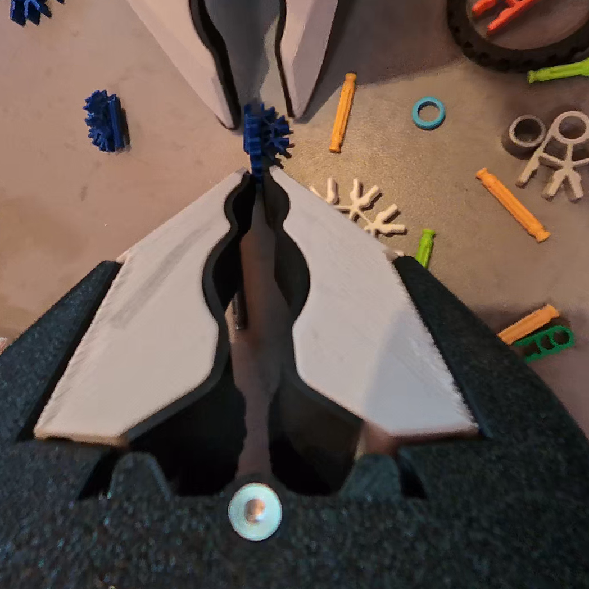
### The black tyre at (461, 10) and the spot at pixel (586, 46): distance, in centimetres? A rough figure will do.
The black tyre at (461, 10) and the spot at pixel (586, 46) sit about 4 centimetres from each other.

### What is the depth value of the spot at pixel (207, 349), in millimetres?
In camera coordinates, the spot at pixel (207, 349) has a depth of 77 millimetres.

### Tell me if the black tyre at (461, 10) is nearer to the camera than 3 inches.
no

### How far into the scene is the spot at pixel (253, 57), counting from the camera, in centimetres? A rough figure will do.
Measured from the camera, the spot at pixel (253, 57) is 15 centimetres away.

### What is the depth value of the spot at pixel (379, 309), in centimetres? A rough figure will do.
The spot at pixel (379, 309) sits 9 centimetres from the camera.

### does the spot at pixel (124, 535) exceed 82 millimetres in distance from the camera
no

